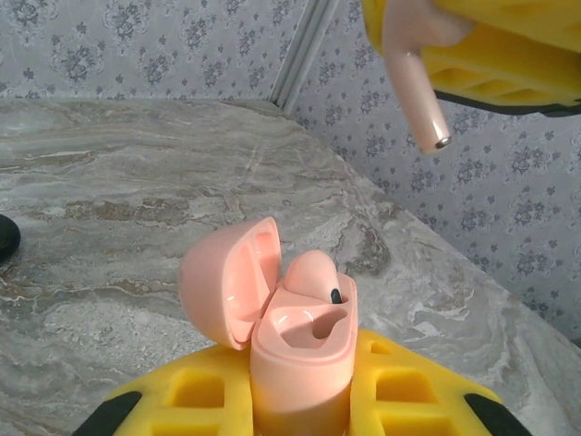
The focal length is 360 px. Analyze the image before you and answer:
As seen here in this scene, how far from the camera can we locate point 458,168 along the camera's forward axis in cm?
65.5

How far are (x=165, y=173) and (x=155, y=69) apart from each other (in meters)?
0.23

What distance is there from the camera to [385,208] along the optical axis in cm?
61.5

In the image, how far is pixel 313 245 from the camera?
45.0 centimetres

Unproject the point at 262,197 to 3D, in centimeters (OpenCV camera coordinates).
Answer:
(-3.7, -2.8, 48.6)

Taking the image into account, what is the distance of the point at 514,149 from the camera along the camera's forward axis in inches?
23.45

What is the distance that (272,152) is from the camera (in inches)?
23.53

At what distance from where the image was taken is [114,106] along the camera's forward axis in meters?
0.51

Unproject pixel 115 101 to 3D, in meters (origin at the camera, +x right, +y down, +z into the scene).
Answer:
(-0.252, -0.168, 0.519)

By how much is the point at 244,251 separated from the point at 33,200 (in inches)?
13.30

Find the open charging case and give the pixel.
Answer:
(298, 343)

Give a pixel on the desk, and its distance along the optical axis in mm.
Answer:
(134, 173), 413 mm

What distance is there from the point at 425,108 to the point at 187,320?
28.1cm

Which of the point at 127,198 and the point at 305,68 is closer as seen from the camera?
the point at 127,198

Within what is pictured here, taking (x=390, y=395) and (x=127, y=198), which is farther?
(x=127, y=198)

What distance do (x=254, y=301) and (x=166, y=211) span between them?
338 mm

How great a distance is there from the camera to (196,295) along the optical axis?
0.228ft

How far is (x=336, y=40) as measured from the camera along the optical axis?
0.73m

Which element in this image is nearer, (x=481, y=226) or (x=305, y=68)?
(x=481, y=226)
